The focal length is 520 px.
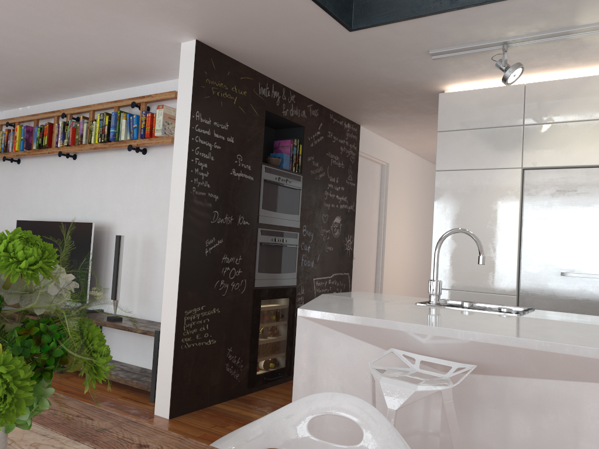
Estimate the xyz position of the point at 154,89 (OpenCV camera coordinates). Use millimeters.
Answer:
(-1256, -1170, 4483)

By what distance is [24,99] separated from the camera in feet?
17.3

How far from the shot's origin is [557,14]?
2.82 metres

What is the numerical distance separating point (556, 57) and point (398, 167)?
3.09 metres

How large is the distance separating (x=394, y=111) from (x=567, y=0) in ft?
7.53

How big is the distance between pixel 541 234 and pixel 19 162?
514 centimetres

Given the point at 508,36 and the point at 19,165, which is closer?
the point at 508,36

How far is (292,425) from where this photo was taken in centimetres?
156

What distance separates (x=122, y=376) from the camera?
3971 millimetres

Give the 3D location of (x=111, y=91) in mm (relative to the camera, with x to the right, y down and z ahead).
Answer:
(-1742, -1233, 4805)

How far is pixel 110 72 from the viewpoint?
14.0 ft

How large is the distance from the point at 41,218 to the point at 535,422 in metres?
4.91

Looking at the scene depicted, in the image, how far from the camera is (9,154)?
17.8ft

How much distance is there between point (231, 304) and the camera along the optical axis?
384 cm

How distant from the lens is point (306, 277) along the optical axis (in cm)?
470

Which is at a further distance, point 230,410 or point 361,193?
point 361,193

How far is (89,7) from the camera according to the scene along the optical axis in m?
3.09

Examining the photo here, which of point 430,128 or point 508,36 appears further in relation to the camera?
point 430,128

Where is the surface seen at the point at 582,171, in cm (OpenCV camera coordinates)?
(192, -36, 352)

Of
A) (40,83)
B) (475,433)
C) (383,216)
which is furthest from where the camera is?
(383,216)

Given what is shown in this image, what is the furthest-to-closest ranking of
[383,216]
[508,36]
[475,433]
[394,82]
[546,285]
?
[383,216] > [394,82] > [546,285] > [508,36] > [475,433]

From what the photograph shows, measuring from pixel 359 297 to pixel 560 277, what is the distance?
5.37 ft

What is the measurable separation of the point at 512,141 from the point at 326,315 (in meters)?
2.28
